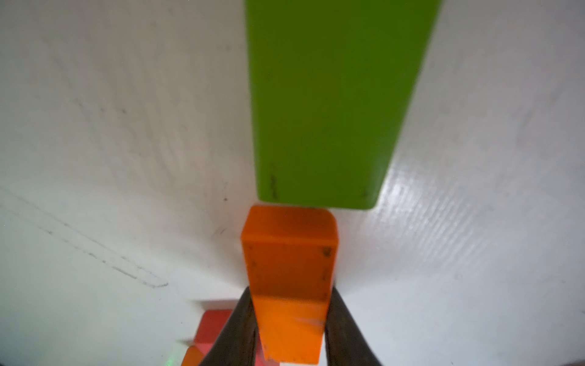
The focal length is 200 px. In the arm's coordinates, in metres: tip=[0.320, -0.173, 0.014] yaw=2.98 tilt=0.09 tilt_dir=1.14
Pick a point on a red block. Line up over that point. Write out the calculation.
Red block: pixel (214, 319)
Going straight down, the gripper lands at: (291, 297)
Gap right in the image ~ -0.040 m
Gap up in the image ~ -0.022 m
Image right, in the arm's axes = (cos(yaw), sin(yaw)) = (cos(2.98), sin(2.98)) = (-0.987, 0.161)
Image up, in the arm's axes = (-sin(yaw), cos(yaw)) = (-0.161, -0.987)
Move = gap right * image right + gap up * image up = -0.040 * (-0.987, 0.161) + (-0.022) * (-0.161, -0.987) = (0.043, 0.015) m
Target = tip + move = (0.320, -0.173) + (0.043, 0.015) = (0.363, -0.158) m
Distance to move = sqrt(0.043**2 + 0.015**2) = 0.046 m
Lined up to begin with (within 0.02 m)? 0.046 >= 0.02, so no
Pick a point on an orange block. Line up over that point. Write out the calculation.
Orange block: pixel (283, 278)
Going straight down, the gripper lands at: (291, 297)
Gap right in the image ~ -0.002 m
Gap up in the image ~ 0.029 m
Image right, in the arm's axes = (cos(yaw), sin(yaw)) = (cos(2.98), sin(2.98)) = (-0.987, 0.161)
Image up, in the arm's axes = (-sin(yaw), cos(yaw)) = (-0.161, -0.987)
Move = gap right * image right + gap up * image up = -0.002 * (-0.987, 0.161) + 0.029 * (-0.161, -0.987) = (-0.003, -0.029) m
Target = tip + move = (0.320, -0.173) + (-0.003, -0.029) = (0.317, -0.202) m
Distance to move = sqrt((-0.003)**2 + (-0.029)**2) = 0.029 m
Lined up to begin with (within 0.02 m)? 0.029 >= 0.02, so no
